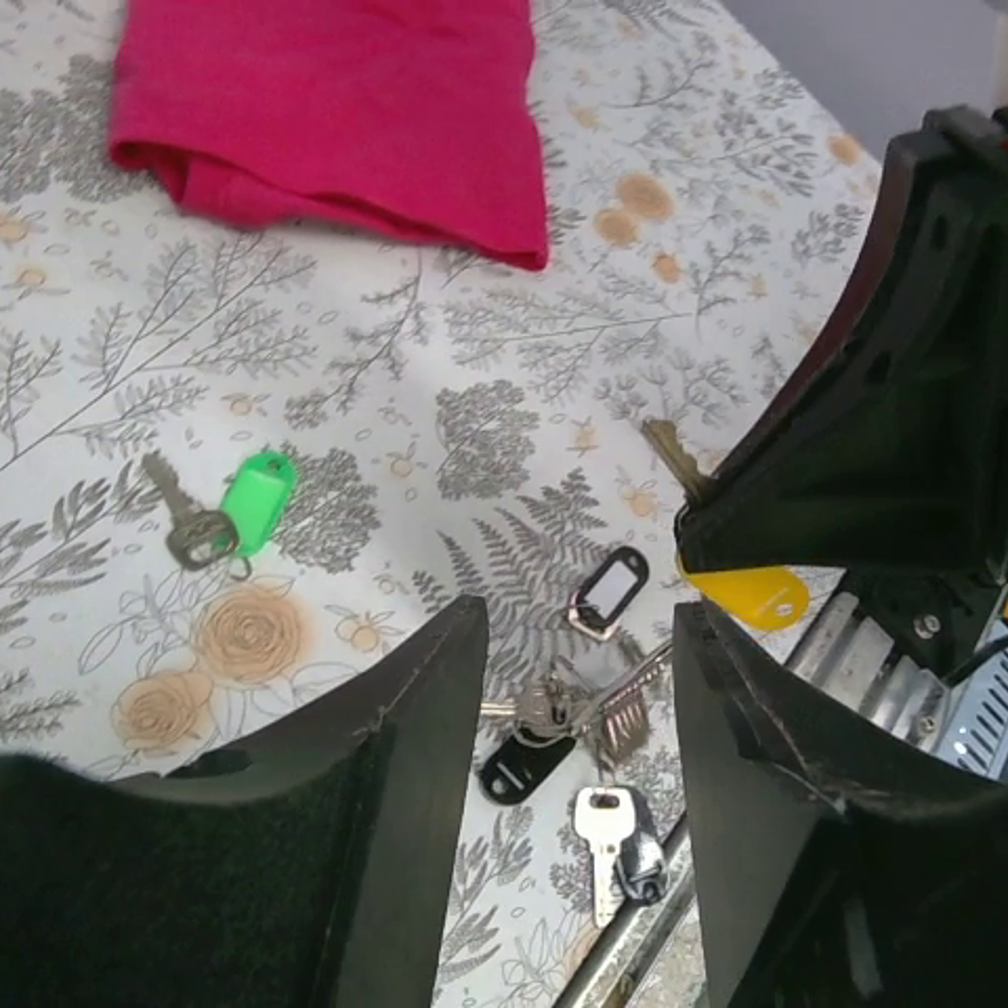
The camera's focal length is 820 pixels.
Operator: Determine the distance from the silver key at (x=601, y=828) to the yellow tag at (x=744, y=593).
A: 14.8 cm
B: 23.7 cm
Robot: A
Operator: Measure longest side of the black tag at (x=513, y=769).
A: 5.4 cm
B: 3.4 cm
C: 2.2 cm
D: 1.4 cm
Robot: B
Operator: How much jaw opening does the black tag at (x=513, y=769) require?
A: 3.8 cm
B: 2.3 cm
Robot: B
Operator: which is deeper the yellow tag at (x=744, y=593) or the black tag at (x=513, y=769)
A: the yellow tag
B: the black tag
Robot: B
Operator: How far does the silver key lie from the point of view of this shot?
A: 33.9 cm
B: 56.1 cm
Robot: A
